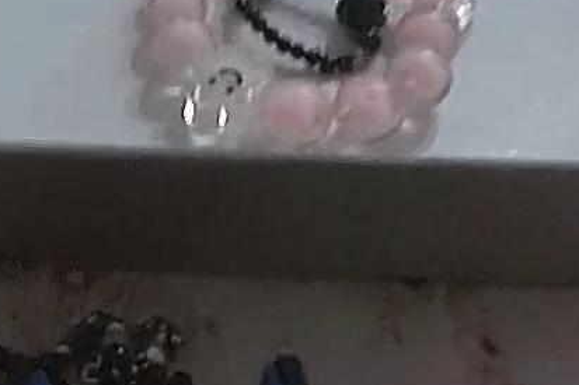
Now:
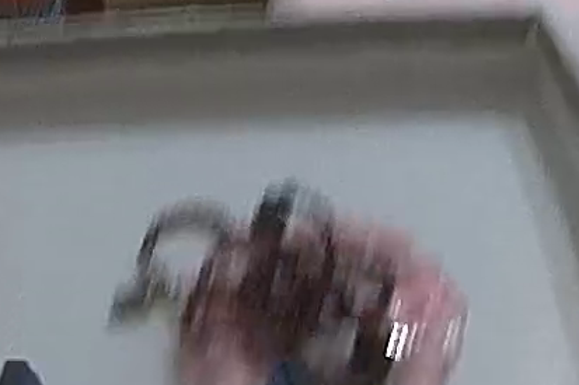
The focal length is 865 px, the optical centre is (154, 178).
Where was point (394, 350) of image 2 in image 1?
[389, 13]
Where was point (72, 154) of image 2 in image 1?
out of view
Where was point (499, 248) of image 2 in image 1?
out of view
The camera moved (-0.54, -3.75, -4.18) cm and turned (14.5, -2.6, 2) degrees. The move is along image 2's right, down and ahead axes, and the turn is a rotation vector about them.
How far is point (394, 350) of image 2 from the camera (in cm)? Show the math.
Match in image 1: (389, 13)
Lens distortion: too large to triangulate
Depth by eye ≈ 21.7 cm
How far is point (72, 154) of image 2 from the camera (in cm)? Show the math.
Match in image 1: out of view, so can't triangulate
Depth by eye ≈ 33.3 cm
